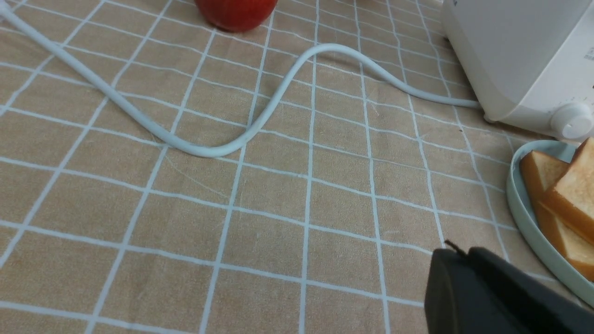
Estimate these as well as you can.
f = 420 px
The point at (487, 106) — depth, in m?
0.400 metres or so.

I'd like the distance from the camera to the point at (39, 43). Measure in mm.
The point at (39, 43) sits about 278 millimetres away.

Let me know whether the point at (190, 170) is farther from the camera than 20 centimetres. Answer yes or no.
Yes.

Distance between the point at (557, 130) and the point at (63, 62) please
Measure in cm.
Approximately 40.0 centimetres.

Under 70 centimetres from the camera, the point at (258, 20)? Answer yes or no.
Yes.

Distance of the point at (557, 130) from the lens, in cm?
37.7 centimetres from the camera.

